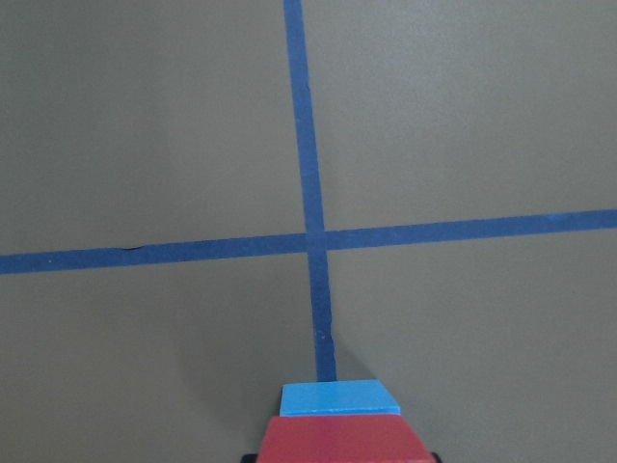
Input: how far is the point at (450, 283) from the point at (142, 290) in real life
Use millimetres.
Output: Straight line: 158 millimetres.
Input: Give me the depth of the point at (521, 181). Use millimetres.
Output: 236 millimetres, roughly.
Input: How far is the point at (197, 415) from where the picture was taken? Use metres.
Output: I'd estimate 0.223 metres.
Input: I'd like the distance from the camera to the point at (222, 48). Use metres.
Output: Roughly 0.240 metres.
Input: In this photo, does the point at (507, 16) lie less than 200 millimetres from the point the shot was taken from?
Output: No
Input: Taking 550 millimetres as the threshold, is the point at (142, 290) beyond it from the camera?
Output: No
